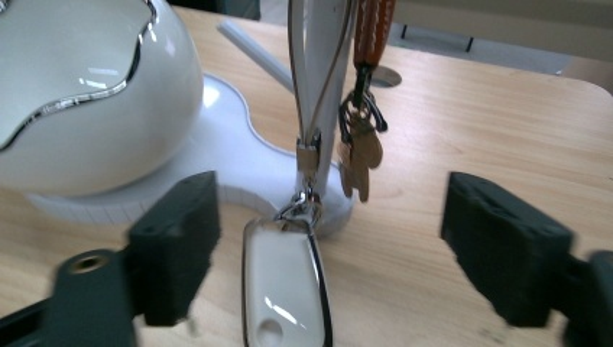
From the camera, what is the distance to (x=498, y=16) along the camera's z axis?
1254 millimetres

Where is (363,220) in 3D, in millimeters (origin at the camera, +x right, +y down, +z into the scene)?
(38, 31, 205)

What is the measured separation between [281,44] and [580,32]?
143.5 centimetres

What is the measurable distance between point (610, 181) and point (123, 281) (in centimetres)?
33.4

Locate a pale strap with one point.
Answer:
[304, 87]

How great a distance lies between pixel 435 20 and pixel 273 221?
146.8 cm

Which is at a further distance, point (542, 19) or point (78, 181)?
point (542, 19)

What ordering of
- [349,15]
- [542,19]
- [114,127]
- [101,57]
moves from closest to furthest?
[349,15], [114,127], [101,57], [542,19]

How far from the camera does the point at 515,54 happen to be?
1980mm

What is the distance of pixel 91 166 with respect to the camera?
0.476 feet

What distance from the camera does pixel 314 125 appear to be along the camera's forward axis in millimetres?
130

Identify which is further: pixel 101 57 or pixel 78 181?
pixel 101 57

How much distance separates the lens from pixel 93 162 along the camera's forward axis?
144 millimetres

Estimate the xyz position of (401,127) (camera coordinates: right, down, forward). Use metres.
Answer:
(0.085, -0.040, 0.279)

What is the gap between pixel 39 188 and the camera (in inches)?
5.86

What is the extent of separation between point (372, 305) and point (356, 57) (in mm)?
125

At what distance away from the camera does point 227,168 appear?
212 millimetres

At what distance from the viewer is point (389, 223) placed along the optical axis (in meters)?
0.205
